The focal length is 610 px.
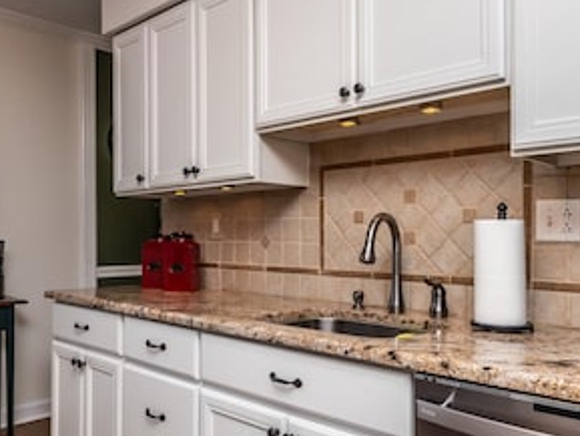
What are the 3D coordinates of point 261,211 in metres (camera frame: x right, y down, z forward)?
(-0.13, -0.02, 2.86)

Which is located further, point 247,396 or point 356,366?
point 247,396

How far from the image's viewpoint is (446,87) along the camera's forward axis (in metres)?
1.79

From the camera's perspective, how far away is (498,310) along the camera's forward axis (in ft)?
5.71

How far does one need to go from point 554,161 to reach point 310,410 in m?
0.98

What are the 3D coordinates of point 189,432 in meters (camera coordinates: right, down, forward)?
(-0.34, 0.72, 1.99)

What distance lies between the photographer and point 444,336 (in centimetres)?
168

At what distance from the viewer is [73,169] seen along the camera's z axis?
4.18 m

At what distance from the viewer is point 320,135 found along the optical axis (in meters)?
2.48

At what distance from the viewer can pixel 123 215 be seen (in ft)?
14.6

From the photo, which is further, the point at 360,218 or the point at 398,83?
the point at 360,218

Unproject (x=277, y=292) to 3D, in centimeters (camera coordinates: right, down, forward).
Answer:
(-6, 34, 274)

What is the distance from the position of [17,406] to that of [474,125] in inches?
130

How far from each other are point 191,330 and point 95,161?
259 cm

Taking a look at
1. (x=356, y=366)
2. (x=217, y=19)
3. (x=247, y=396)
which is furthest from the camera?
(x=217, y=19)

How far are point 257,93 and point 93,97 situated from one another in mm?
2285

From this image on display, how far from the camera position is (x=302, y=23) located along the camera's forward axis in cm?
222

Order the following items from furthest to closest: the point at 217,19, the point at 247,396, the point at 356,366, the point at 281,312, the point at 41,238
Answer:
1. the point at 41,238
2. the point at 217,19
3. the point at 281,312
4. the point at 247,396
5. the point at 356,366

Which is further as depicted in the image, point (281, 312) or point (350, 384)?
point (281, 312)

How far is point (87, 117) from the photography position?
4.25 m

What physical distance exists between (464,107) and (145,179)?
1.59m

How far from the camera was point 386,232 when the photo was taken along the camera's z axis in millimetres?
2322

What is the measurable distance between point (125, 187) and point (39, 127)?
4.21 ft
